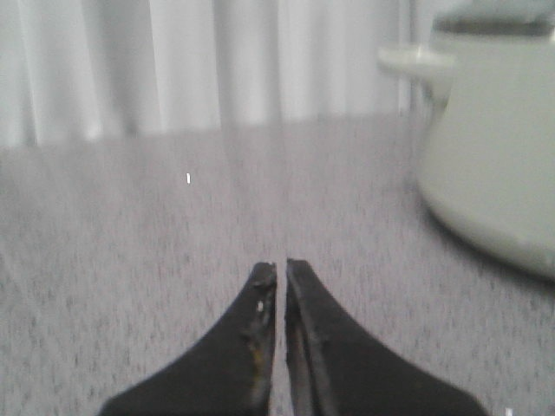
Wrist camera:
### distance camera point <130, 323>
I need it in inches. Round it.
10 in

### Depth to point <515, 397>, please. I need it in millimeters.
186 mm

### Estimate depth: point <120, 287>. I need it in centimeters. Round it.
29 cm

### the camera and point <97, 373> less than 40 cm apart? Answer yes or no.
yes

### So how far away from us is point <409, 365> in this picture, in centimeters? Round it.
7 cm

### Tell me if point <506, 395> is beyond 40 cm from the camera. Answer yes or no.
no

